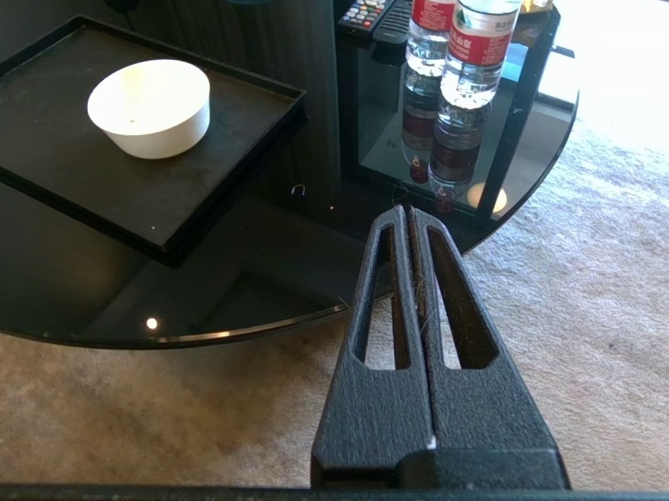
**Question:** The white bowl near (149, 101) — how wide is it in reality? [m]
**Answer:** 0.115 m or so.

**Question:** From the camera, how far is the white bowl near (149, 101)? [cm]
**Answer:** Depth: 51.2 cm.

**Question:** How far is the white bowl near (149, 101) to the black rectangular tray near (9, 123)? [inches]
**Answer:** About 6.2 in, straight-line.

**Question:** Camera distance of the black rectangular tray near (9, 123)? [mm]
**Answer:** It's about 513 mm away.

